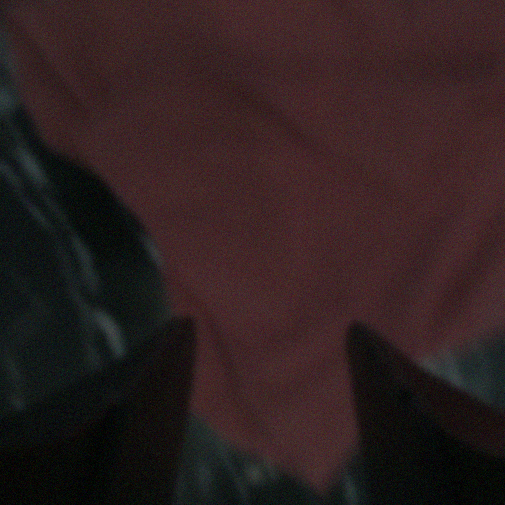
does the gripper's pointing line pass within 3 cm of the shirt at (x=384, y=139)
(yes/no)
no

